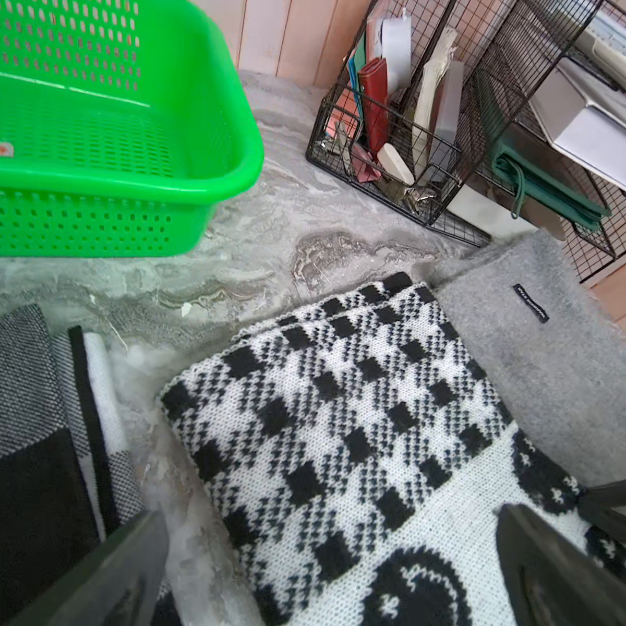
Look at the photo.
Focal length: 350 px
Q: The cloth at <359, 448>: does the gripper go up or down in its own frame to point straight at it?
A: down
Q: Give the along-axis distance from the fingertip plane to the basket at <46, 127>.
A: 27.8 centimeters
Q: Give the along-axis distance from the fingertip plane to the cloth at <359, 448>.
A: 9.4 centimeters
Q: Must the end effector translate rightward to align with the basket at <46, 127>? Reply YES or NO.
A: NO
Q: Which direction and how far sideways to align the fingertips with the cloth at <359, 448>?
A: right by 1.6 centimeters
